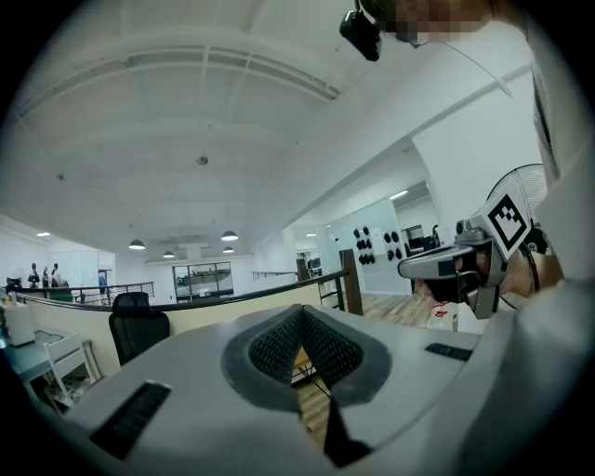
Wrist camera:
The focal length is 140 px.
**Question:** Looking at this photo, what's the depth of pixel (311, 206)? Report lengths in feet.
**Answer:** 8.4 feet

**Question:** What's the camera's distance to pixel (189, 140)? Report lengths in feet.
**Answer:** 6.3 feet

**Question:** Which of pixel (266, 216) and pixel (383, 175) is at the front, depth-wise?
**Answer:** Pixel (383, 175)

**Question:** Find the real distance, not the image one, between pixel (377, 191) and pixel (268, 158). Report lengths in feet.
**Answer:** 9.5 feet

